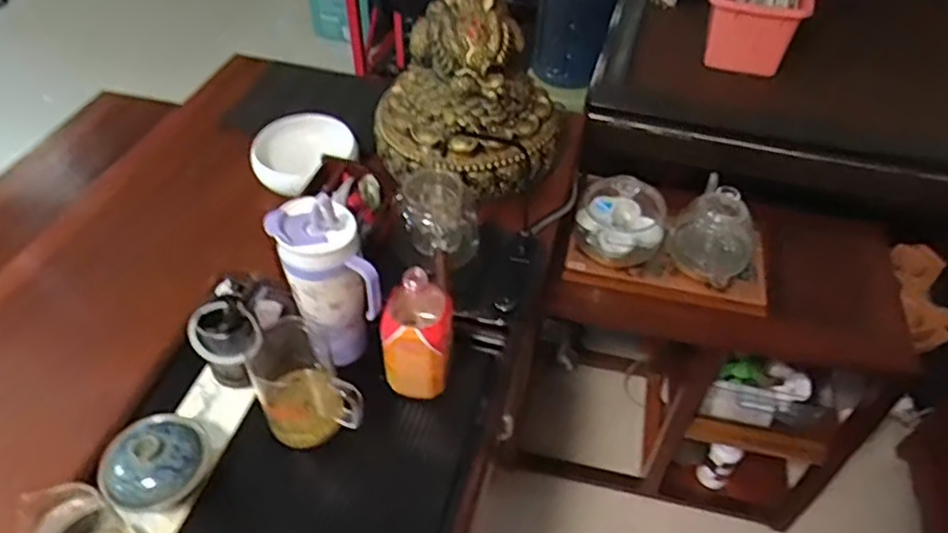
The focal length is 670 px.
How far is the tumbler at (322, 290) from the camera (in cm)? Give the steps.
Endpoints: (291, 199), (359, 359)
Real size: about 22.5 cm
Apparent size = sqrt((359 - 291)^2 + (359 - 199)^2) = 174 px
Depth = focal length * real size / apparent size = 670 * 22.5 / 174 = 86.6 cm
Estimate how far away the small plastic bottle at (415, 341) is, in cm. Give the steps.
Endpoints: (415, 266), (415, 399)
Real size: about 17.7 cm
Apparent size = 399 - 266 = 133 px
Depth = focal length * real size / apparent size = 670 * 17.7 / 133 = 89.2 cm
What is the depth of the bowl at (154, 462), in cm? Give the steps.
Endpoints: (98, 463), (210, 463)
Real size: about 13.6 cm
Apparent size = 210 - 98 = 112 px
Depth = focal length * real size / apparent size = 670 * 13.6 / 112 = 81.4 cm
